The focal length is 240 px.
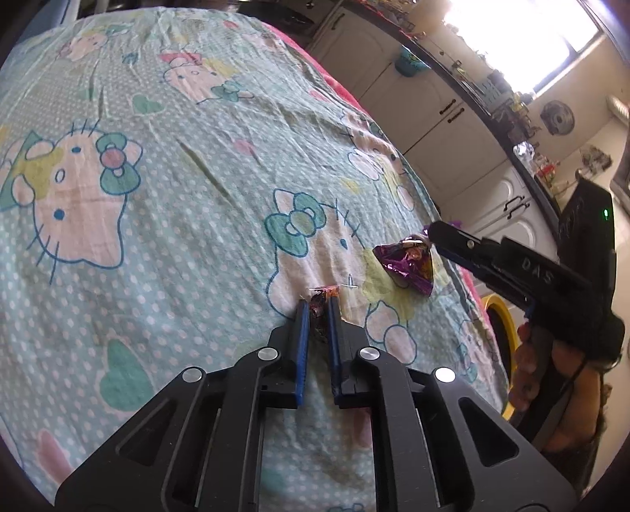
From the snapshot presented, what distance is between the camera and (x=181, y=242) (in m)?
0.102

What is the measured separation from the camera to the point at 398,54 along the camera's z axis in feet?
2.938

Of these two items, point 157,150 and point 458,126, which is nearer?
point 157,150

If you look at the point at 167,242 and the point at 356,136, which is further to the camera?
the point at 356,136

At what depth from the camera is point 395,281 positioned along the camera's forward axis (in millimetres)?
171

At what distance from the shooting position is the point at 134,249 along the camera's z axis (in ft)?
0.287

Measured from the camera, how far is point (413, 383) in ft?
0.217

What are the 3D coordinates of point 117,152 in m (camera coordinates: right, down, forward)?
(-0.113, -0.056, 0.096)

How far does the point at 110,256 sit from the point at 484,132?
1.501 m

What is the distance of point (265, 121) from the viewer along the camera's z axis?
0.170 m

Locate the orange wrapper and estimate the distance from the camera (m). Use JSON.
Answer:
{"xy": [321, 305], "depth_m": 0.123}

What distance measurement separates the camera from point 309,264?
0.135 m

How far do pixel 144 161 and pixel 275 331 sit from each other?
0.378 ft

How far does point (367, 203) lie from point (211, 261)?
0.420 feet

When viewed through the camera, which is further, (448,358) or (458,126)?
(458,126)

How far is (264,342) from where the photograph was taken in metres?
0.104

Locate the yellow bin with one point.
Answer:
[497, 327]

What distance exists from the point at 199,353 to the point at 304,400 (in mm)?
54

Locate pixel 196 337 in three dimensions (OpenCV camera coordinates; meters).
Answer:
(-0.049, 0.036, 0.089)
